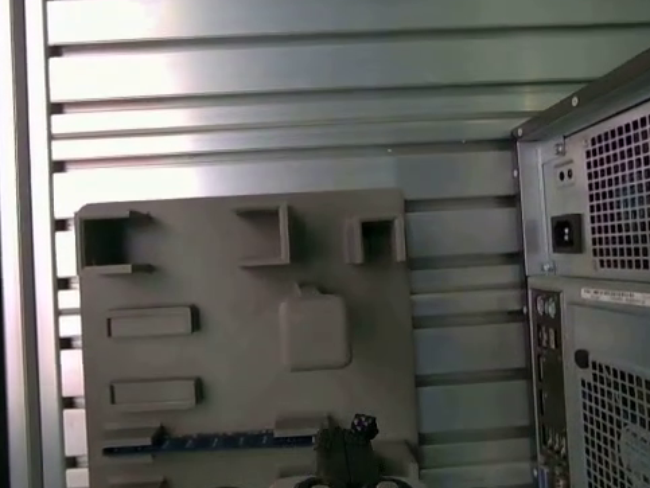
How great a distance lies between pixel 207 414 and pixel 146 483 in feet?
0.191

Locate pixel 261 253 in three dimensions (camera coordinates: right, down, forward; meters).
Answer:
(-0.042, 0.006, 0.353)

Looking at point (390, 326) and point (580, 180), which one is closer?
point (580, 180)

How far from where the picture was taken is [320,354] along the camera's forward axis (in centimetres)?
21.5

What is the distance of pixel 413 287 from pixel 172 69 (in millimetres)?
222

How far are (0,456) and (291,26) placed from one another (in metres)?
1.186

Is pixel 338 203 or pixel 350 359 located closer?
pixel 350 359

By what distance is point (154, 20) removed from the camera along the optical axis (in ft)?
1.185

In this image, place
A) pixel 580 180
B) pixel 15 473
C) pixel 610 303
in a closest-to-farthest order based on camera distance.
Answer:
pixel 610 303 → pixel 580 180 → pixel 15 473

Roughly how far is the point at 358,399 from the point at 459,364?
0.073 metres

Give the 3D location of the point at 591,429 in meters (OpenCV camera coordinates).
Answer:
(0.144, 0.100, 0.290)

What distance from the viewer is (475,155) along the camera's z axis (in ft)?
1.216

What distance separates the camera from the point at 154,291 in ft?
1.144

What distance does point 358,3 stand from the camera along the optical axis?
0.369 metres

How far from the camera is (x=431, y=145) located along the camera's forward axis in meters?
0.370

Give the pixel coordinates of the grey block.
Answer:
(232,262)

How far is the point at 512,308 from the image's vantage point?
1.212 ft

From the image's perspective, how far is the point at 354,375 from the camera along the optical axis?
35.5cm
